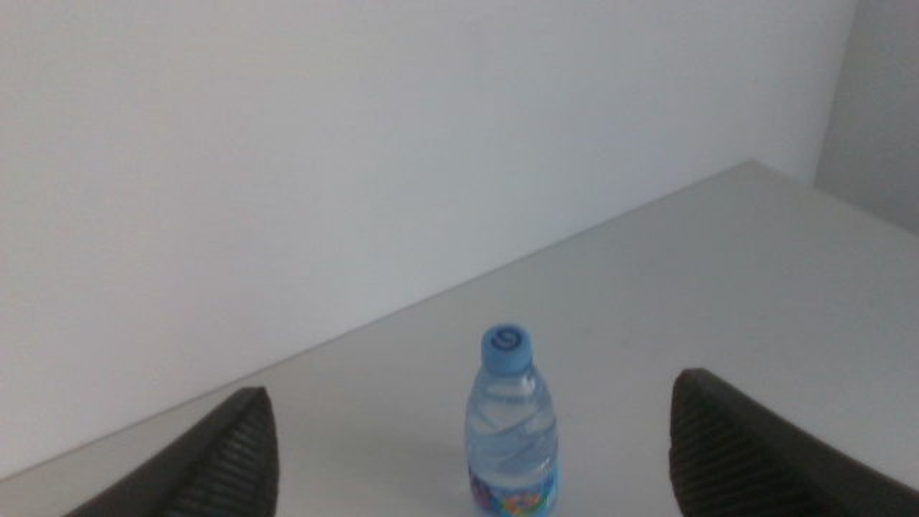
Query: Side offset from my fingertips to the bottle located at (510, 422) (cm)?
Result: 2.8 centimeters right
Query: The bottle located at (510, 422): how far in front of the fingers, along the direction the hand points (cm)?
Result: 25.2 centimeters
